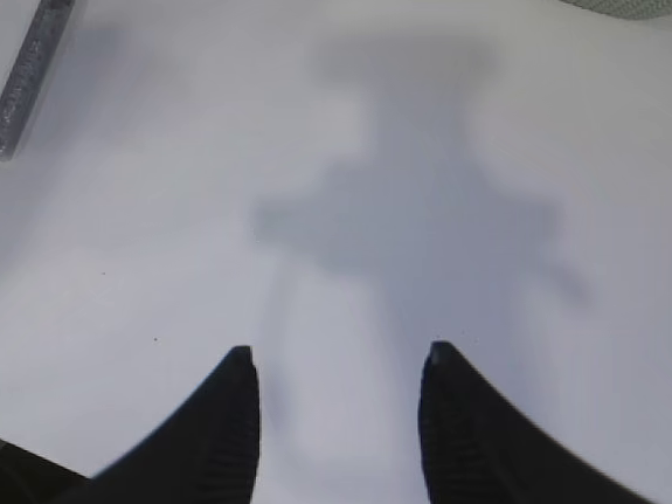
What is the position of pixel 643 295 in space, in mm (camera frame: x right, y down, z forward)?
(173, 24, 324)

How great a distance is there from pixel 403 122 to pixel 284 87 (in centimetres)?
7.4

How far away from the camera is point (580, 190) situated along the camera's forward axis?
1.087 ft

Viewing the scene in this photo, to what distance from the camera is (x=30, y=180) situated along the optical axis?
33.6 cm

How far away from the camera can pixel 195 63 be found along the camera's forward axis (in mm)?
343

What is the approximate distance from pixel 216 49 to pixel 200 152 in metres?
0.064

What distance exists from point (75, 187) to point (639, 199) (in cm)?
32.6

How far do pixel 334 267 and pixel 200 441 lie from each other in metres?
0.246

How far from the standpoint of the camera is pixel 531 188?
33.2cm

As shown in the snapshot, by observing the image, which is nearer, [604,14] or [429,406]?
[429,406]

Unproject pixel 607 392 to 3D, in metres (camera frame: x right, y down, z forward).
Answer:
(0.149, 0.077, 0.318)

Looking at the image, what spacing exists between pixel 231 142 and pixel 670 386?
28.2cm

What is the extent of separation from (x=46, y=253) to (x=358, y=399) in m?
0.195

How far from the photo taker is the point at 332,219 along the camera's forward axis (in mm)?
331

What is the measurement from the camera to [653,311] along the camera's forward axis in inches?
12.71

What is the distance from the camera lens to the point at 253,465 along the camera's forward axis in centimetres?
11.2

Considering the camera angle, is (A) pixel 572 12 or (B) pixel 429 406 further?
(A) pixel 572 12

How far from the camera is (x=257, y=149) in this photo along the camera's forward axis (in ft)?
1.102

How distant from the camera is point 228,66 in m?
0.342

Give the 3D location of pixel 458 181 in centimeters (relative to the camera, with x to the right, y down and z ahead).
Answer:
(7.1, -4.1, 33.3)

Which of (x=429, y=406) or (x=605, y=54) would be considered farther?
(x=605, y=54)
